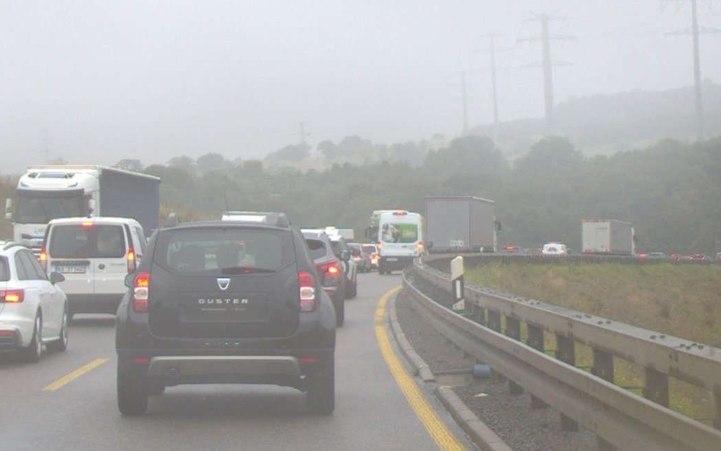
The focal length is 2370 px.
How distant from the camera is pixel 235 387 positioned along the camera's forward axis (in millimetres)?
18661

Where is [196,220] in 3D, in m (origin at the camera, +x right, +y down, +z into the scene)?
(-1.29, -0.04, 18.61)

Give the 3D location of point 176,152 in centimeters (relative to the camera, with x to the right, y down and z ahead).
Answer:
(-145, -57, 1867)

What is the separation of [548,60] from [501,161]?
1.13 meters

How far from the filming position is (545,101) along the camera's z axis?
24428mm

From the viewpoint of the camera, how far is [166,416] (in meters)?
18.9

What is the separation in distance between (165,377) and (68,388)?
14.9ft

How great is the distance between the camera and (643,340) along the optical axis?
43.1ft

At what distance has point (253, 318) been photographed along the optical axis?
1854 cm

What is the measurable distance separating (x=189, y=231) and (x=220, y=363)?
1067 millimetres

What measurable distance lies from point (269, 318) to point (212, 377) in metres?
0.65

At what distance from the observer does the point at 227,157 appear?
61.0ft

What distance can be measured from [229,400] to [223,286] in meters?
0.90

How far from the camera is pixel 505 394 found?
68.8 ft

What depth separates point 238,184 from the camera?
18554 millimetres

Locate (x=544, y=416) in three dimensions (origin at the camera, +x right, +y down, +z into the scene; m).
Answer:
(1.39, 1.43, 17.95)

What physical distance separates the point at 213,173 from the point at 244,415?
6.28ft

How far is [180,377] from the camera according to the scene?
61.2 feet
